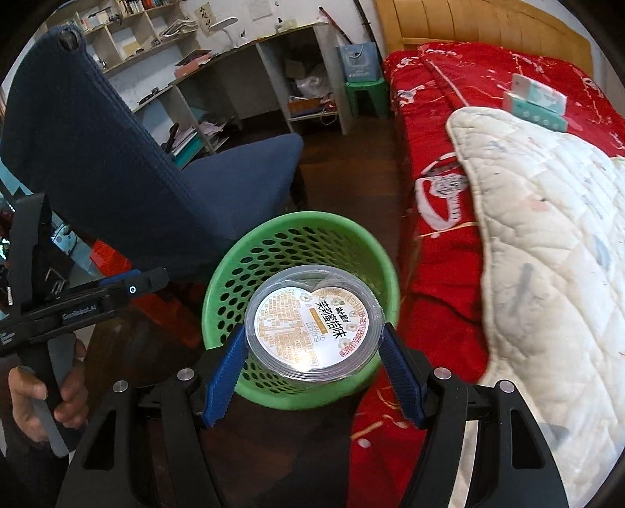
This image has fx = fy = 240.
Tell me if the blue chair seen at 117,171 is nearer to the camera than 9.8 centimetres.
no
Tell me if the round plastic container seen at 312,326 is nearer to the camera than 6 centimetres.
no
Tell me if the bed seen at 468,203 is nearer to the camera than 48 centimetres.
yes
